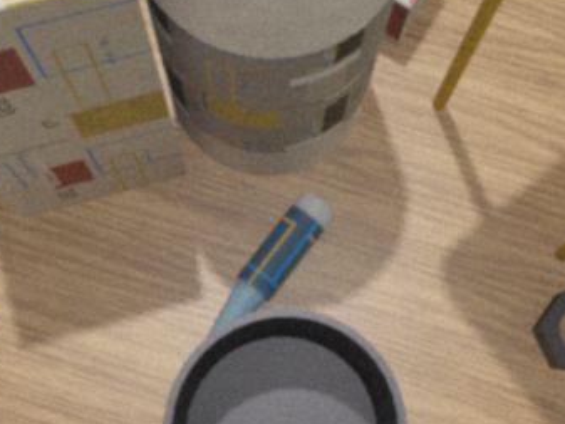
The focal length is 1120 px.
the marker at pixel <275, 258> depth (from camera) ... 47.1 cm
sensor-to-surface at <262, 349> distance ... 47.7 cm
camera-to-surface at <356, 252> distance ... 49.0 cm
